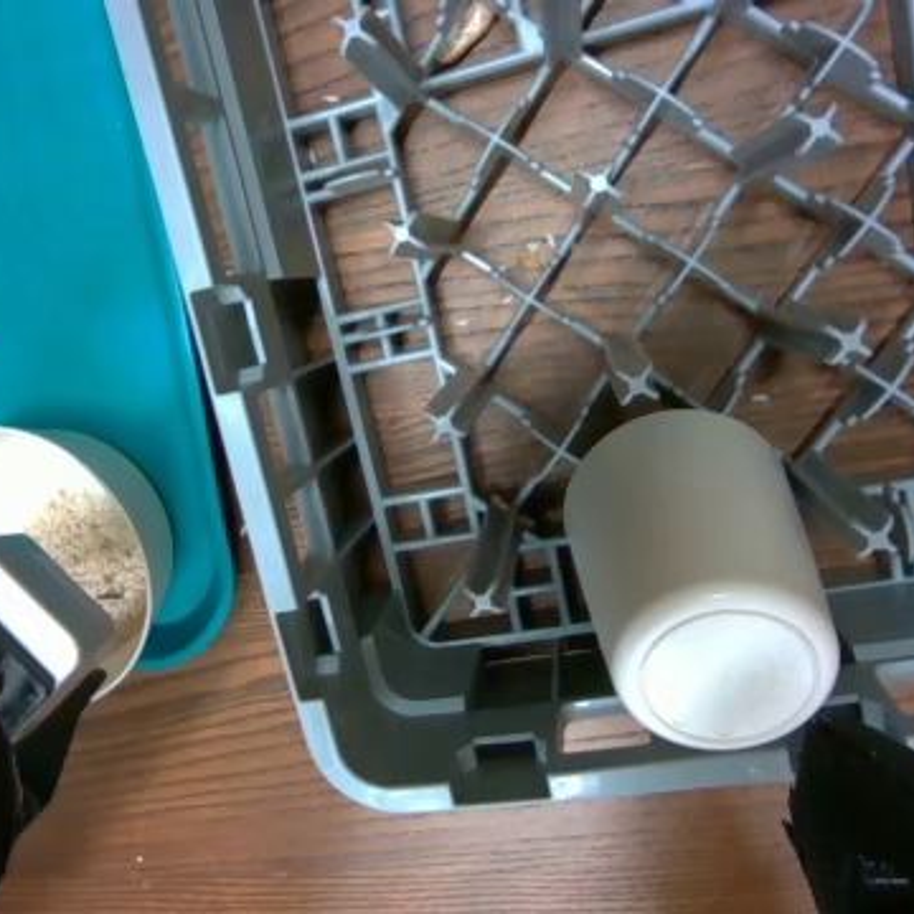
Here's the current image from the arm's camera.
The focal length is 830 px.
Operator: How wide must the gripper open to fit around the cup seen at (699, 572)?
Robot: It's about 6.1 centimeters across.
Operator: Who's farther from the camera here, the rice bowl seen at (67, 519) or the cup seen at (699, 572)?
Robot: The rice bowl is further away.
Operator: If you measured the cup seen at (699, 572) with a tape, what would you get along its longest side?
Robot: About 10.1 centimeters.
